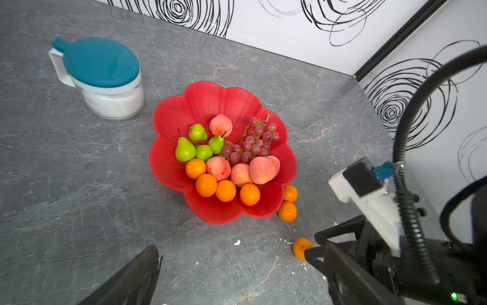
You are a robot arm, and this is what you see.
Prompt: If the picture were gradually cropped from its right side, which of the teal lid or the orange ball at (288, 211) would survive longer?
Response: the teal lid

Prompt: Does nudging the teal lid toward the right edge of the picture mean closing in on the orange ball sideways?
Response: yes

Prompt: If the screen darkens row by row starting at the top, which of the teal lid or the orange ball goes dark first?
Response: the teal lid

